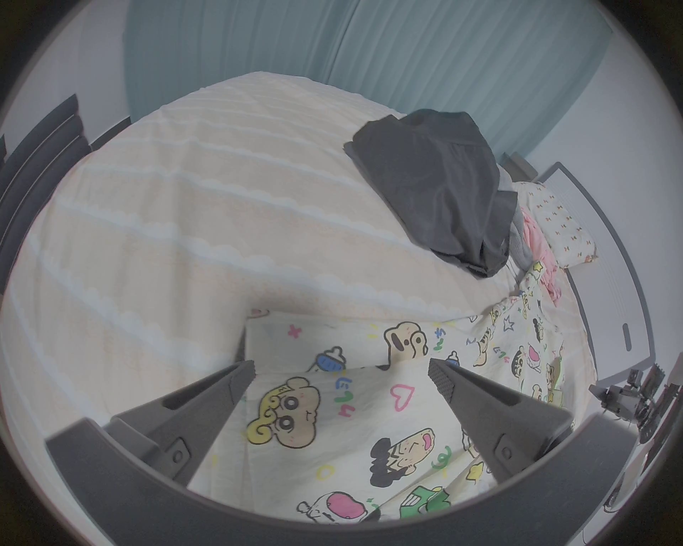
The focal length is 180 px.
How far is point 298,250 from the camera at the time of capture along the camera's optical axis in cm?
15.6

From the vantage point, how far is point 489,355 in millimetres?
169

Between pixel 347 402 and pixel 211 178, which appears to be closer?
pixel 347 402

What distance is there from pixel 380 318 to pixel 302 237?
98mm

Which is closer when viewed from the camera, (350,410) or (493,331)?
(350,410)

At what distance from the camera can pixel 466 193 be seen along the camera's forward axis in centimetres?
18.0

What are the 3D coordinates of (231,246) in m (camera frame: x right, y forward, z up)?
(-0.089, 0.136, 0.022)

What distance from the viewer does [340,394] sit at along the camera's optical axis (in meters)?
0.11

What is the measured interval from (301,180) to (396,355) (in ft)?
0.68

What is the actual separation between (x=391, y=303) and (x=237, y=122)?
374 millimetres

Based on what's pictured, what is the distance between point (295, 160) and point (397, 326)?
9.33 inches

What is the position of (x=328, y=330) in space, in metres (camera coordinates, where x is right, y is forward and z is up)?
(-0.009, 0.129, -0.041)

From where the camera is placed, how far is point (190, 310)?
0.10m

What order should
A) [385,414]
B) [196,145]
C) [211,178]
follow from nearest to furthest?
[385,414] → [211,178] → [196,145]

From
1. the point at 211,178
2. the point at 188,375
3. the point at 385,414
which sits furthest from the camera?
the point at 211,178

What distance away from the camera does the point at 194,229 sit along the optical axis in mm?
131

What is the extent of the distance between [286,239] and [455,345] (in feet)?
0.63

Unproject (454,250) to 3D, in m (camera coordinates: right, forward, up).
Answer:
(0.141, 0.206, 0.028)

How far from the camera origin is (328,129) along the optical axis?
30.8cm

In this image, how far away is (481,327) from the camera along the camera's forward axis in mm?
185

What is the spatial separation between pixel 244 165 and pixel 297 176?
66 millimetres

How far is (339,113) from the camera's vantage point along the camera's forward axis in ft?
1.26
